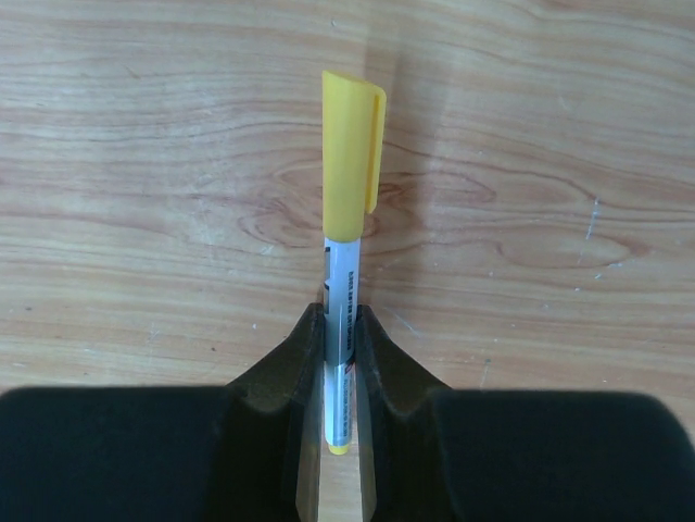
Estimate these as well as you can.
What's the depth of the spot at pixel x=139, y=129 in this frame?
128mm.
what depth is the spot at pixel x=139, y=261 at
148mm.
Give the depth of the spot at pixel x=540, y=384 relative to the camera.
167mm.
From where the camera stands, is the spot at pixel x=437, y=430 or the spot at pixel x=331, y=177 closer?
The spot at pixel x=437, y=430.
I want to know how far the spot at pixel x=437, y=430 is from the spot at pixel x=485, y=193.
108mm.
Tell me the distance between the camera and the spot at pixel x=418, y=34.
114mm.
Estimate how far from the lens the spot at pixel x=485, y=193 is.
133mm.
